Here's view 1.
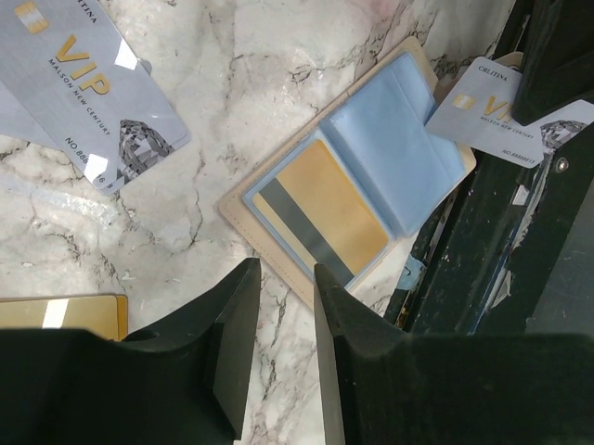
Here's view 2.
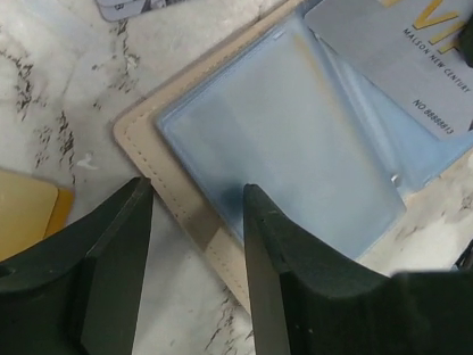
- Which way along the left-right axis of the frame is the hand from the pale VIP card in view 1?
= right
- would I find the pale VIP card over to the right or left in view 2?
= right
